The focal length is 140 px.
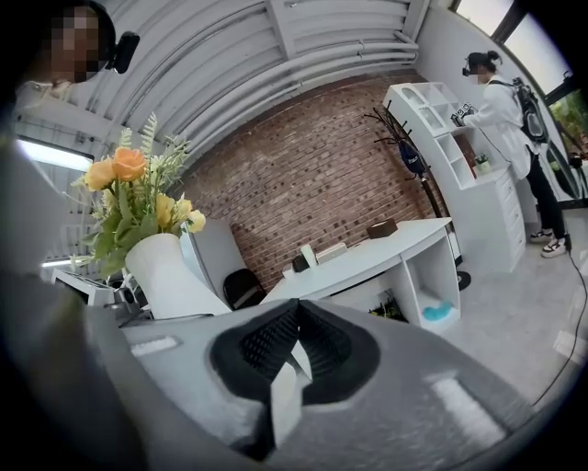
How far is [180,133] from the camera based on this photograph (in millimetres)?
1102

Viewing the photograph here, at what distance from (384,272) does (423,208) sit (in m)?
0.793

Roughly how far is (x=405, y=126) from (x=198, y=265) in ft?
7.004

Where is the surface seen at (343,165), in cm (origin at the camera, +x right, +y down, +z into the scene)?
(46.8, -66.9, 124.3)

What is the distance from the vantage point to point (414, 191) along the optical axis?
3.644 feet

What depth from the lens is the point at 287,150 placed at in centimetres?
134.3

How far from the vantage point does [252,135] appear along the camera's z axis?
141.7cm

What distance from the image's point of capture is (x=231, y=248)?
129.2cm

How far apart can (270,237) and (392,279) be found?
115.9 cm

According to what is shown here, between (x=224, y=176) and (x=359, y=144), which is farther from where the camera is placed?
(x=224, y=176)

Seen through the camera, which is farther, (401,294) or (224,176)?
(224,176)

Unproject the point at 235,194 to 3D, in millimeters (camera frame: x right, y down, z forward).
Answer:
(-675, -438, 1467)

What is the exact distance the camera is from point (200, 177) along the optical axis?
1.571 m

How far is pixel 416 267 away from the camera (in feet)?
3.167

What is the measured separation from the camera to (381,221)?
119.0cm

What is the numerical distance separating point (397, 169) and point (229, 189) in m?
1.828

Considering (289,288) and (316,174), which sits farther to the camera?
(316,174)
